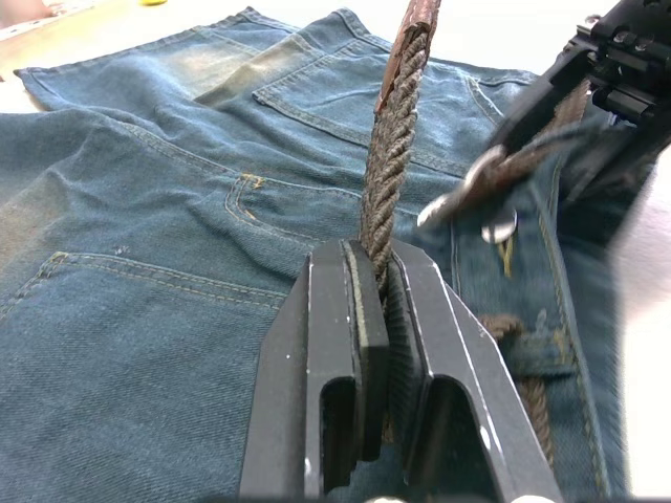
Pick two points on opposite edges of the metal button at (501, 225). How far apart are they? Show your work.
Real size: about 1.9 cm
Edge pixels: (485, 241), (516, 213)
Apparent size = sqrt((516 - 485)^2 + (241 - 213)^2) = 42 px
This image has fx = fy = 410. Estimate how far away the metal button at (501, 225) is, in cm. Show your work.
Distance = focal length * real size / apparent size = 410 * 1.9 / 42 = 18.5 cm
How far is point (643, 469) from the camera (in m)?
0.140
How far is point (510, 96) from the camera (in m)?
0.329
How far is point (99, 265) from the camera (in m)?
0.218
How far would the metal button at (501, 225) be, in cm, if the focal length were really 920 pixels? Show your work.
Distance = focal length * real size / apparent size = 920 * 1.9 / 42 = 41.6 cm
